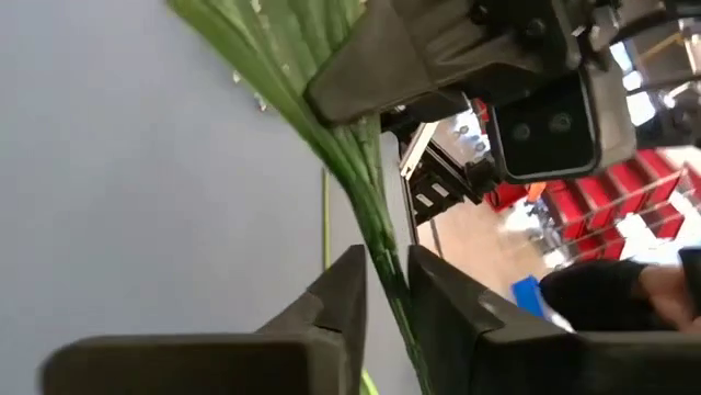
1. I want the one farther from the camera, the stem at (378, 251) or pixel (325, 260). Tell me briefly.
pixel (325, 260)
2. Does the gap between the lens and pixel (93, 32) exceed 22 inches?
no
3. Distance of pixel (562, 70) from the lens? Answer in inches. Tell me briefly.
4.3 inches or so.
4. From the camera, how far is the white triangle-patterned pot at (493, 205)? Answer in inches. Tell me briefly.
I can't see the white triangle-patterned pot here.
